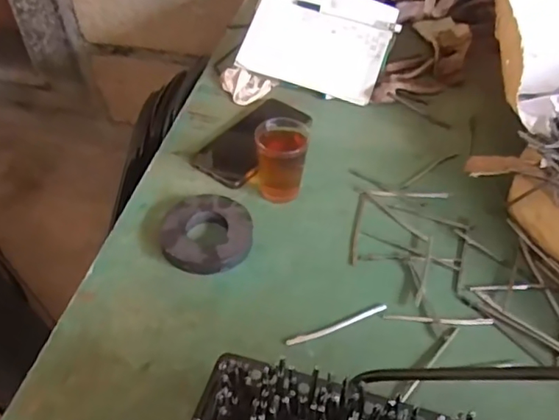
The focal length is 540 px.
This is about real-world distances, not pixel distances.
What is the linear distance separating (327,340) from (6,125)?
4.950 ft

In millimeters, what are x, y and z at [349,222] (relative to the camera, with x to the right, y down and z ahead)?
(78, 14, 600)

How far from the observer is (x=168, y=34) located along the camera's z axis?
125.6 cm

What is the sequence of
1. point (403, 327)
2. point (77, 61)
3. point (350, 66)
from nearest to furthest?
point (403, 327) → point (350, 66) → point (77, 61)

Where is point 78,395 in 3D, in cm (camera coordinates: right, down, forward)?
(-16.9, 15.5, 45.4)

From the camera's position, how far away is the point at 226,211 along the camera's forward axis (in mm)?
585

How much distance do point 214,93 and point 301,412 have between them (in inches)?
21.06

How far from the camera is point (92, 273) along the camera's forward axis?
0.544 metres

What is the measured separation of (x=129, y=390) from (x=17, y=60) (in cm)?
179.9

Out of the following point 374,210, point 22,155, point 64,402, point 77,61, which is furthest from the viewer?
point 22,155

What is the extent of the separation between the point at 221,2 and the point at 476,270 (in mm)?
877

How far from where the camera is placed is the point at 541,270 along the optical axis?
0.557 metres

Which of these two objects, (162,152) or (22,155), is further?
(22,155)

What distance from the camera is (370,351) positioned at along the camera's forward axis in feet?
1.628

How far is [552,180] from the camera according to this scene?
54.0 centimetres

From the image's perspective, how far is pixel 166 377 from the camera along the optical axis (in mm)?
476

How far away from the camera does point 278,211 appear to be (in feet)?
1.974

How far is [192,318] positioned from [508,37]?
0.507 meters

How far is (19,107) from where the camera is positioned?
166.5 cm

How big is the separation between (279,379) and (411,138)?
44.2 cm

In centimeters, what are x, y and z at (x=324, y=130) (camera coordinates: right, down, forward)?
(6.0, -10.4, 71.0)

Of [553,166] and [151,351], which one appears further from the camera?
[553,166]

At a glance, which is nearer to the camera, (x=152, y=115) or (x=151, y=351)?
(x=151, y=351)
